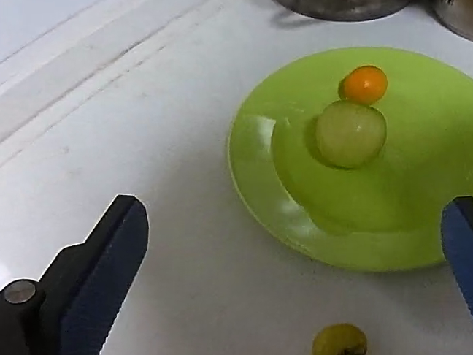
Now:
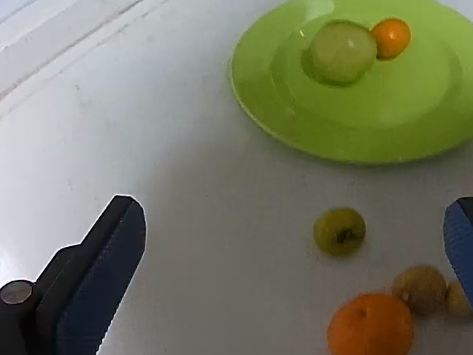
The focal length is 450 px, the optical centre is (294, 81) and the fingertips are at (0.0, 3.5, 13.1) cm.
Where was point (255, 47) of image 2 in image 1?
[254, 120]
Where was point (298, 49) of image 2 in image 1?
[301, 121]
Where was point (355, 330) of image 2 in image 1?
out of view
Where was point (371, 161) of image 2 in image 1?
[375, 268]
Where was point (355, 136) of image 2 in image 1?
[359, 233]
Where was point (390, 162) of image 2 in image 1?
[396, 269]
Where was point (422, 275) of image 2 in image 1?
out of view
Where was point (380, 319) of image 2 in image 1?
out of view
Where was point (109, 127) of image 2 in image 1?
[98, 195]
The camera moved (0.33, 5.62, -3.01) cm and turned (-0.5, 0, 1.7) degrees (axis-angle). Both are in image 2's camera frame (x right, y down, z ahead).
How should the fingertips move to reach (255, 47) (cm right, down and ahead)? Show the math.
In image 1: (254, 120)
Lens distortion: small
Corrected for the turn = (254, 120) rotated by (0.5, 0, -1.7) degrees = (255, 117)
Shift in y = 117 - 47 = 70 px
Pixels from centre = 117 - 81 = 36 px
Depth = (focal length · move down - pixels from centre · move ahead) / shift = (450 · 5.62 - 36 · (-3.01)) / 70 = (2529 - (-108.36)) / 70 = 2637.36 / 70 = 37.7 cm
Right of the camera = (x - centre x) · depth / focal length = (255 - 294) · 37.7 / 450 = -3.3 cm
Down from the camera = (y - centre y) · depth / focal length = (47 - 81) · 37.7 / 450 = -2.8 cm
Offset = (right, down, depth) - fingertips = (-3.3, -2.8, 37.7) - (0.0, 3.5, 13.1) = (-3.3, -6.3, 24.6) cm
Would the fingertips close on that exact spot? no
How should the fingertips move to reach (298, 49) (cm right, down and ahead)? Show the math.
In image 1: (301, 121)
Lens distortion: small
Corrected for the turn = (301, 121) rotated by (0.5, 0, -1.7) degrees = (302, 117)
Shift in y = 117 - 49 = 68 px
Pixels from centre = 117 - 81 = 36 px
Depth = (focal length · move down - pixels from centre · move ahead) / shift = (450 · 5.62 - 36 · (-3.01)) / 68 = (2529 - (-108.36)) / 68 = 2637.36 / 68 = 38.8 cm
Right of the camera = (x - centre x) · depth / focal length = (298 - 294) · 38.8 / 450 = 0.3 cm
Down from the camera = (y - centre y) · depth / focal length = (49 - 81) · 38.8 / 450 = -2.8 cm
Offset = (right, down, depth) - fingertips = (0.3, -2.8, 38.8) - (0.0, 3.5, 13.1) = (0.3, -6.3, 25.7) cm
Would the fingertips close on that exact spot? no
